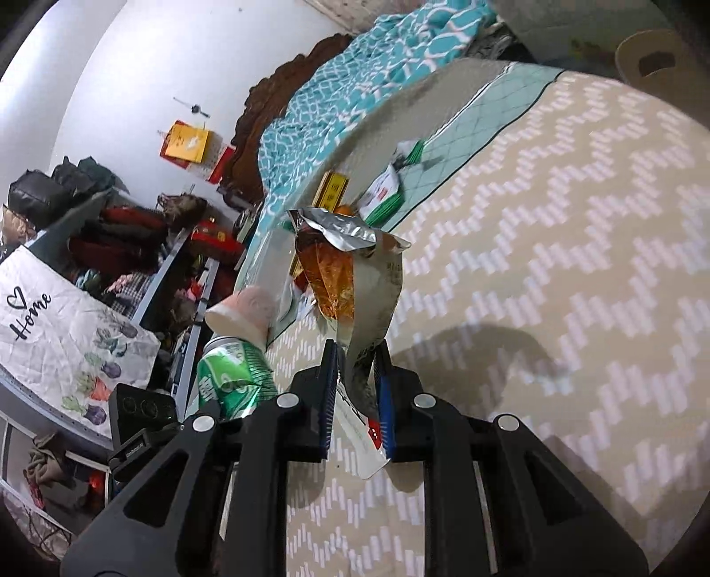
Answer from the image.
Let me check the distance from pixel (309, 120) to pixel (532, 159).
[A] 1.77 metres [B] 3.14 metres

[A]

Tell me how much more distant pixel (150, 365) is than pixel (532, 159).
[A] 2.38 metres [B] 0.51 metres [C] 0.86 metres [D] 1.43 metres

[C]

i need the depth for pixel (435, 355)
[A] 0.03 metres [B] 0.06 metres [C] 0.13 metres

[C]

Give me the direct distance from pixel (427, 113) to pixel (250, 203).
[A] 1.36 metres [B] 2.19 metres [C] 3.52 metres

[B]

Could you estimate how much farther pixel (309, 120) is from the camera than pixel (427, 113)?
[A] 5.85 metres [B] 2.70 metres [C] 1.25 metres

[C]

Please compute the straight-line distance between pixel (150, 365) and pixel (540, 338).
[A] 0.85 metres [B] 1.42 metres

[B]

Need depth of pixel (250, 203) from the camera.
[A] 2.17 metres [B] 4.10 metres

[A]

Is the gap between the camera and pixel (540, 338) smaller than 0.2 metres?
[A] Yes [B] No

[A]

